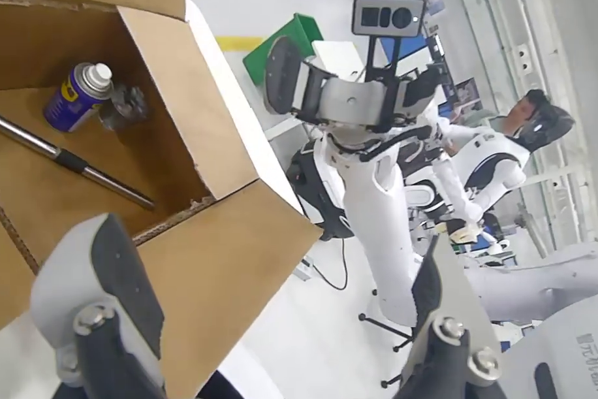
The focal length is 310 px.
Please work out how wide the spray can @ (86, 87) is. Answer: 4.0 centimeters.
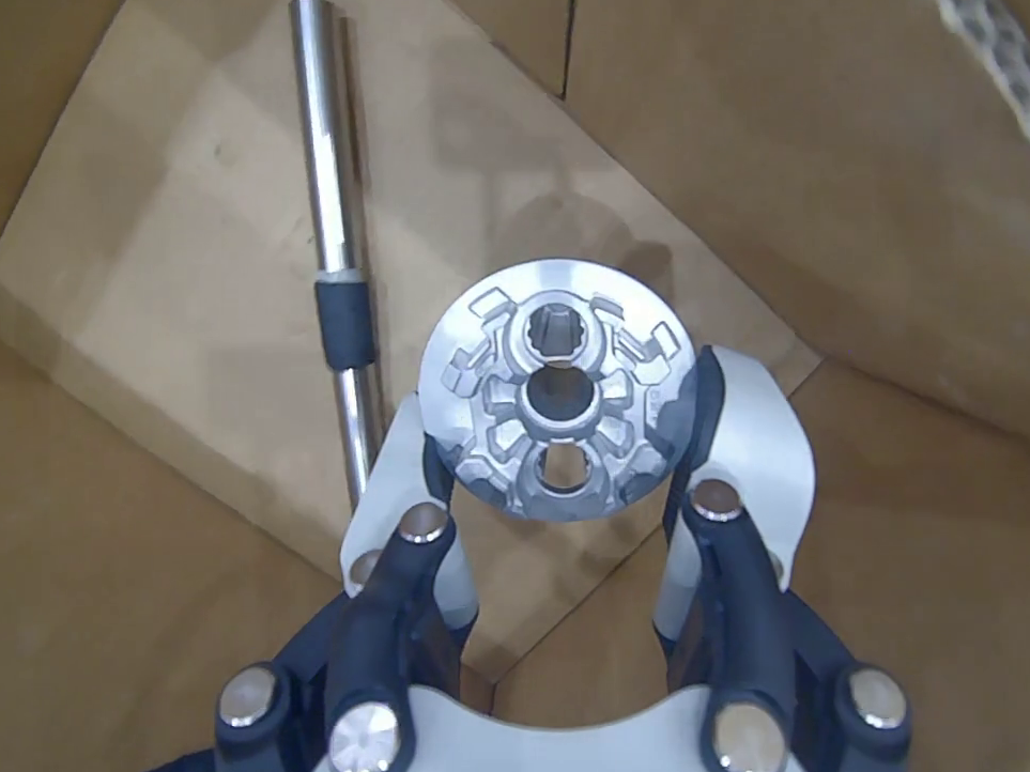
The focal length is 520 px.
Please work out how wide the grey cast-metal flanged hub @ (557, 360) is. Answer: 5.7 centimeters.
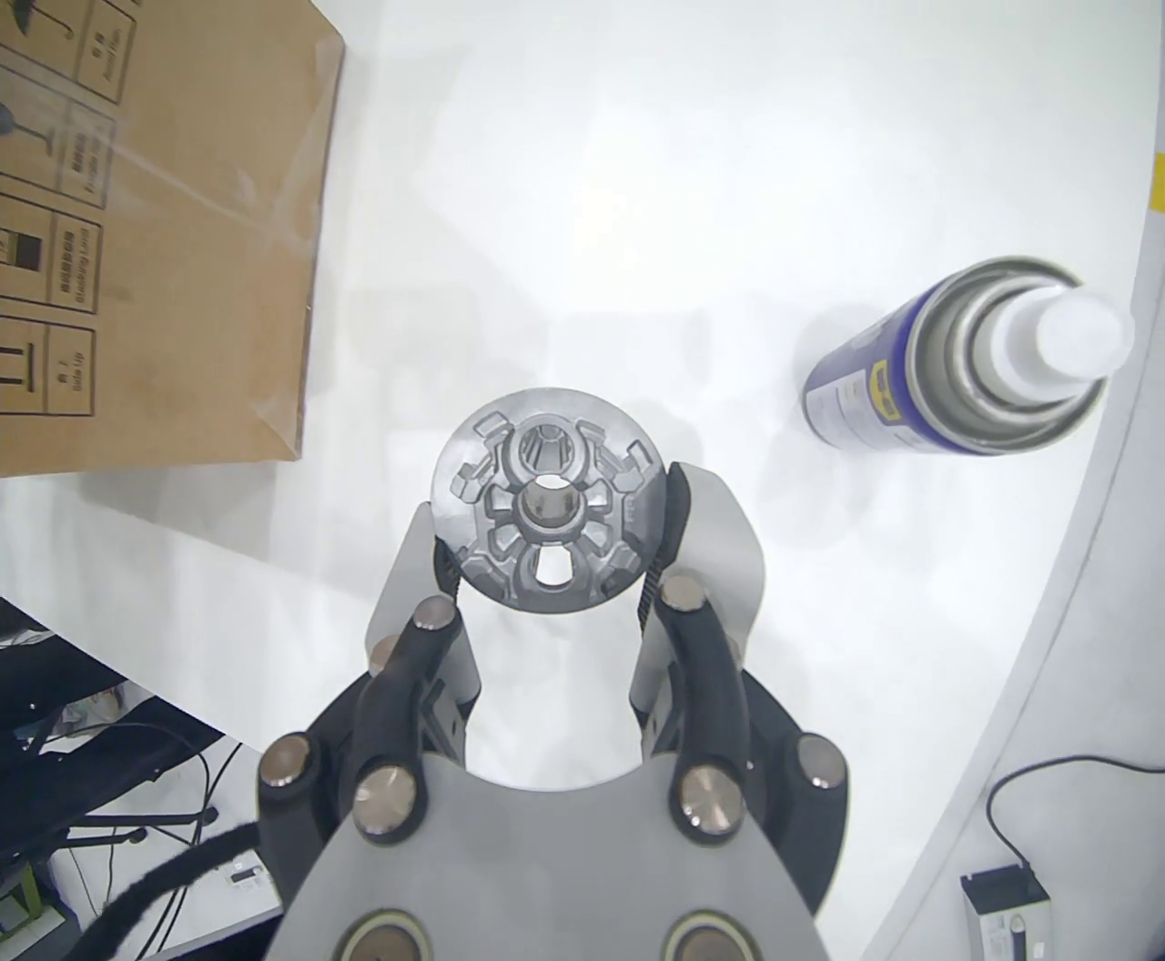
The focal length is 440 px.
Please work out how wide the metal disc @ (548, 489) is. Answer: 5.7 centimeters.
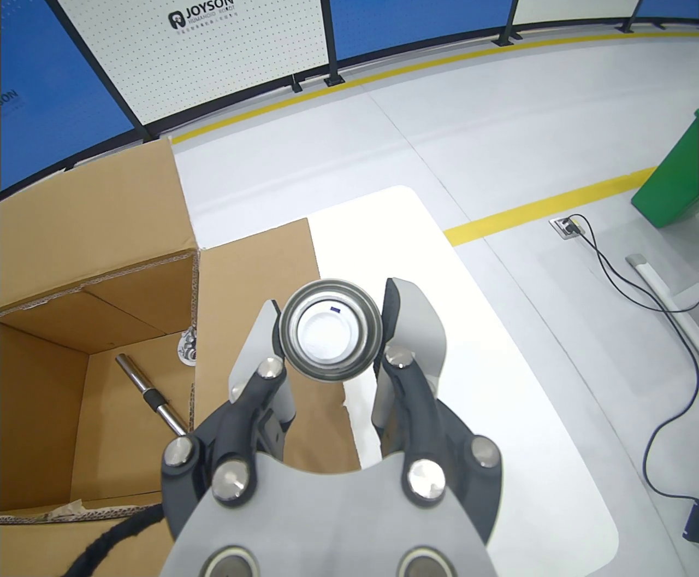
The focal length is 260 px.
Please work out how wide the round metal can @ (331, 329) is. Answer: 3.9 centimeters.
